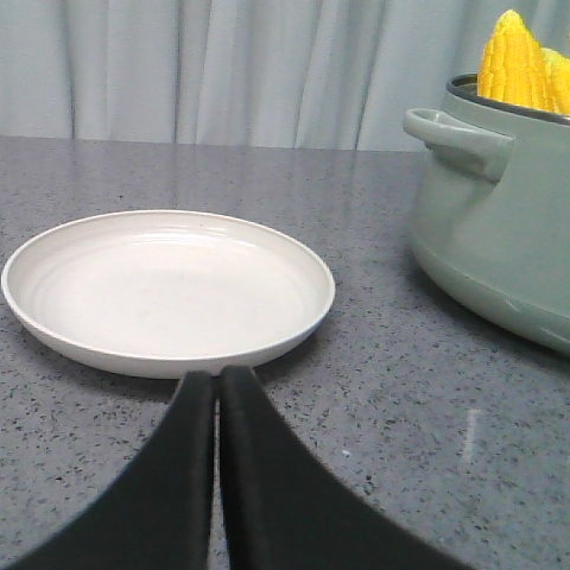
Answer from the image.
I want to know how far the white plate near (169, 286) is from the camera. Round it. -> Approximately 38 cm
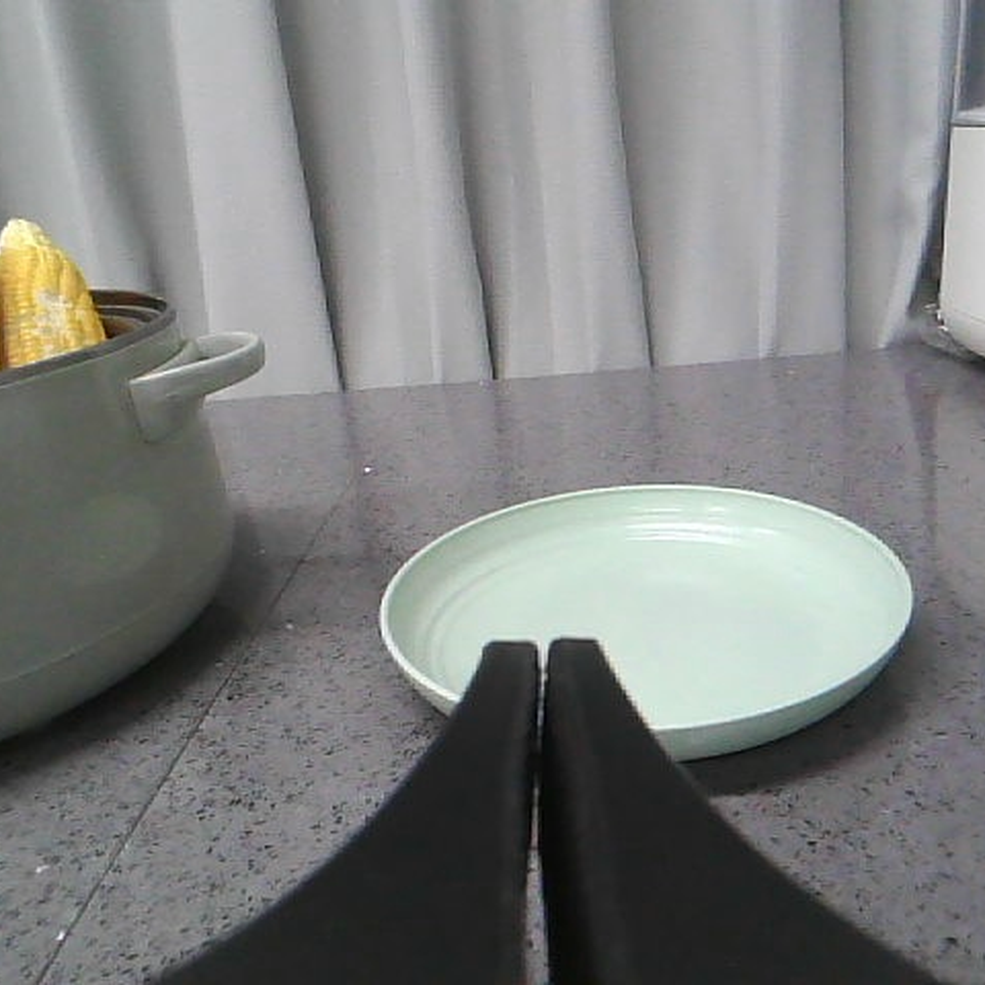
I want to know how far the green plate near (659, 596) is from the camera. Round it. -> Approximately 42 cm
